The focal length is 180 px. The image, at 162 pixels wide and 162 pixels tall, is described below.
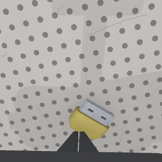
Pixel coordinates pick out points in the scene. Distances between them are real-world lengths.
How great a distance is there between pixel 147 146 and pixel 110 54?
0.095 meters

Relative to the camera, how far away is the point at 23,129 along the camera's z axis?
16.4 centimetres

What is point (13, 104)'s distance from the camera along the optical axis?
15.5 centimetres

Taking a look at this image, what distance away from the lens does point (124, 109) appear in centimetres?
15.0

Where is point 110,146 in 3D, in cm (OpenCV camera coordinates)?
(2.7, 6.1, 16.6)

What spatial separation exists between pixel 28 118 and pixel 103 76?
3.00 inches

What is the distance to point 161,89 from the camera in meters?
0.142

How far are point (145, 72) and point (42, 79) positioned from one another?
0.268ft

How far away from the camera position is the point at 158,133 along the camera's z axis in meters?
0.157

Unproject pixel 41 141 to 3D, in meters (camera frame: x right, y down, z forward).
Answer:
(-0.037, 0.056, 0.168)

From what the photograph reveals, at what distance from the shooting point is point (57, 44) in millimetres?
134

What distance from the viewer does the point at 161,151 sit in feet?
0.538

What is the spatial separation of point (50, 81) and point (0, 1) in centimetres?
6.6

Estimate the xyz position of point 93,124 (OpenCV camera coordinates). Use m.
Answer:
(0.010, 0.035, 0.145)

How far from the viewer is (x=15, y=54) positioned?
0.455ft

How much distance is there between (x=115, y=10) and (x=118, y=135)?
0.345ft

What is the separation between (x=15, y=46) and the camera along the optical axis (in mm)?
136
